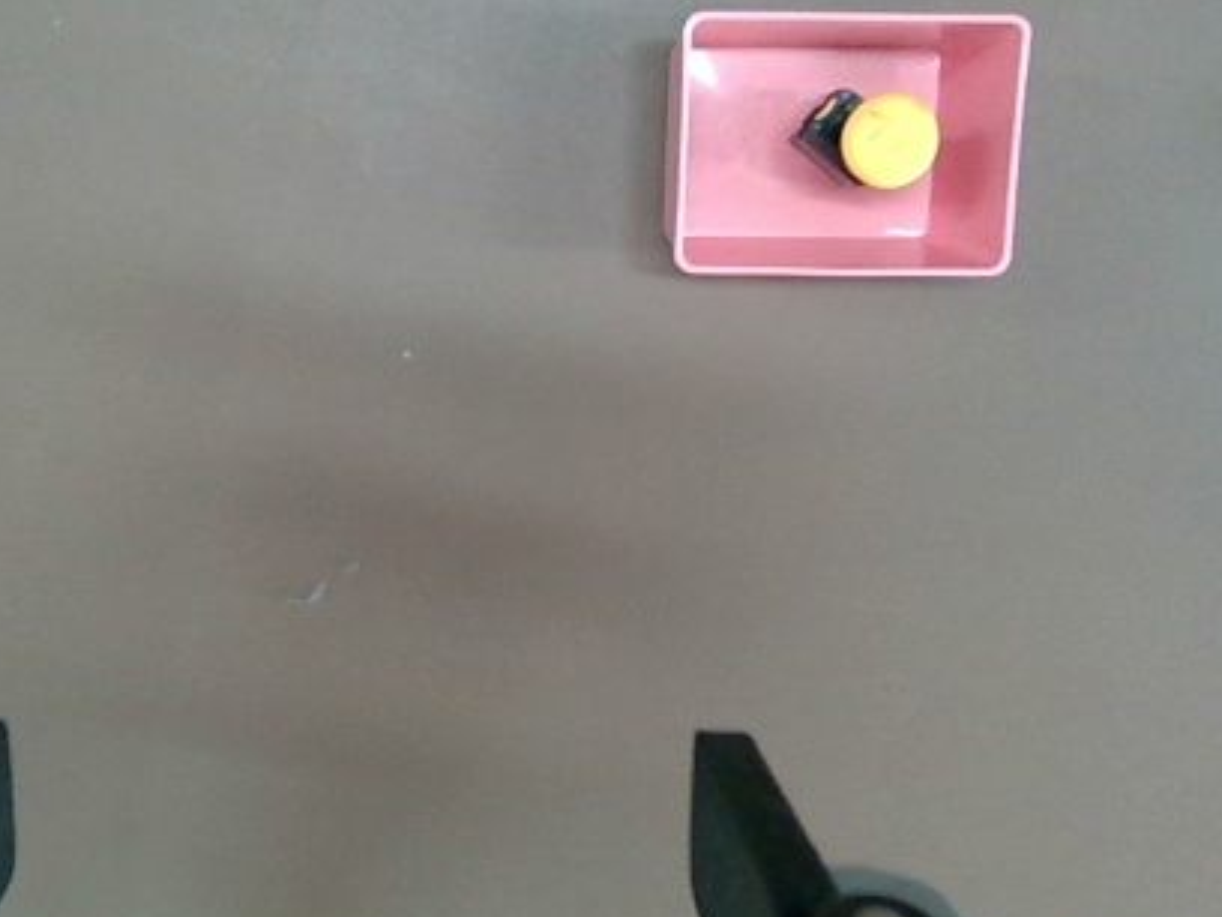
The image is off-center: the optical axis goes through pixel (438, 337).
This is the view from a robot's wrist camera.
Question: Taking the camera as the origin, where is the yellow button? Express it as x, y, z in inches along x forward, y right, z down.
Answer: 18.5, 7.2, -3.2

